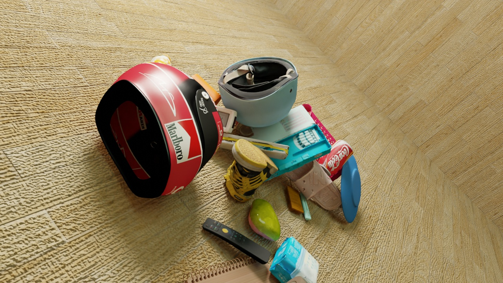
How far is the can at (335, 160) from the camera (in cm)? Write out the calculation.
Edge pixels: (348, 144), (325, 168)
Actual size across the view: about 10.3 cm
Size in the image = sqrt((348 - 325)^2 + (168 - 144)^2) = 33 px
Focal length: about 360 px
Distance = focal length * actual size / size in the image = 360 * 10.3 / 33 = 112.4 cm
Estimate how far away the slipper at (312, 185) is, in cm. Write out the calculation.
Edge pixels: (300, 167), (337, 208)
Actual size across the view: about 16.3 cm
Size in the image = sqrt((337 - 300)^2 + (208 - 167)^2) = 55 px
Distance = focal length * actual size / size in the image = 360 * 16.3 / 55 = 106.7 cm
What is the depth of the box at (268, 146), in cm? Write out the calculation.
Edge pixels: (222, 140), (288, 153)
Actual size across the view: about 17.6 cm
Size in the image = sqrt((288 - 222)^2 + (153 - 140)^2) = 67 px
Distance = focal length * actual size / size in the image = 360 * 17.6 / 67 = 94.6 cm
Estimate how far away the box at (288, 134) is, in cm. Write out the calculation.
Edge pixels: (267, 179), (330, 149)
Actual size across the view: about 19.7 cm
Size in the image = sqrt((330 - 267)^2 + (179 - 149)^2) = 70 px
Distance = focal length * actual size / size in the image = 360 * 19.7 / 70 = 101.3 cm
